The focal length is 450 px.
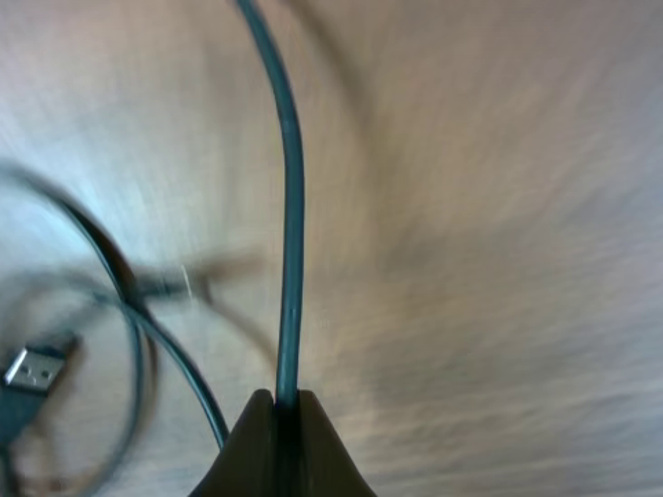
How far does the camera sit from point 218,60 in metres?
0.116

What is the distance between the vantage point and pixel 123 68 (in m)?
0.119

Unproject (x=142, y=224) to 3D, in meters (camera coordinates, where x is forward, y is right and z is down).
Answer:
(0.124, -0.054, -0.007)

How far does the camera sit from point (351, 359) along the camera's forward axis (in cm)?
12.4

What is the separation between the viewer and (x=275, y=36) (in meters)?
0.115

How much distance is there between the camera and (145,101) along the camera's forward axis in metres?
0.119

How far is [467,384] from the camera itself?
0.400 ft

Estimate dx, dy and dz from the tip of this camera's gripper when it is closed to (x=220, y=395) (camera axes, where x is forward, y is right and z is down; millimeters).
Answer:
(34, -23, 8)

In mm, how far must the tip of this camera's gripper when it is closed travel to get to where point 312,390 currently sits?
32

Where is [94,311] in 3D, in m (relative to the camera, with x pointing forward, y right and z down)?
(0.128, -0.072, 0.019)

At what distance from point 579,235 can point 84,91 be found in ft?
0.448

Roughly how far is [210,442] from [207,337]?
0.033 meters

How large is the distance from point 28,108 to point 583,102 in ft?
0.487

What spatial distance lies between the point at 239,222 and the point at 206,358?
0.041m

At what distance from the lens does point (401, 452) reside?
126mm

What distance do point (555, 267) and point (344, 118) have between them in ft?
0.211

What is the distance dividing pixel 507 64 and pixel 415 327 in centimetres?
6.9

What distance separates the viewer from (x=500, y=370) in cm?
12.1

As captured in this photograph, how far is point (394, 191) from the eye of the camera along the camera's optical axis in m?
0.117

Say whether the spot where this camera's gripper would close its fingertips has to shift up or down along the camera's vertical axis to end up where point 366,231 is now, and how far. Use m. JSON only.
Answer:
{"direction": "up", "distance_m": 0.039}

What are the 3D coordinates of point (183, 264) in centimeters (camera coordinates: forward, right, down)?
(12.4, -4.2, 0.5)

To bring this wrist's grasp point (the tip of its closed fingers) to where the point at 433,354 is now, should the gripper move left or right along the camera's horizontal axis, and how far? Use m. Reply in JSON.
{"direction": "right", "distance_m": 0.036}
